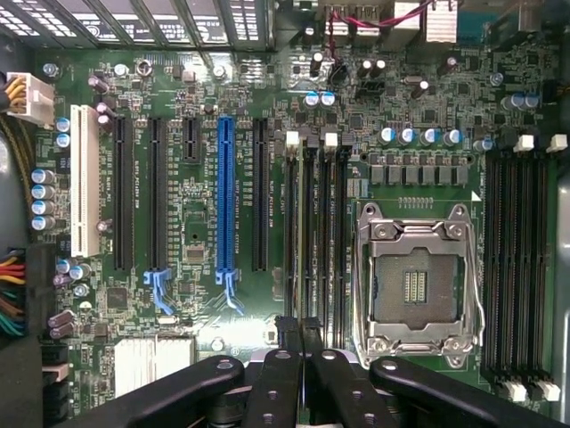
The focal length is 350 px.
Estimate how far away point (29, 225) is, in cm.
20.8
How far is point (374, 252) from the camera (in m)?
0.21
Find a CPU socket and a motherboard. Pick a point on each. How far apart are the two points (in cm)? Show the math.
CPU socket: at (419, 307), depth ≈ 21.7 cm
Motherboard: at (365, 193), depth ≈ 21.7 cm
Offset in the image plane ≈ 7.8 cm
Depth offset = 21.7 − 21.7 = 0.0 cm
Total distance = √(offset in the image plane² + depth offset²) = √(7.8² + 0.0²) = 7.8 cm
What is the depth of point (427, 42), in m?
0.19
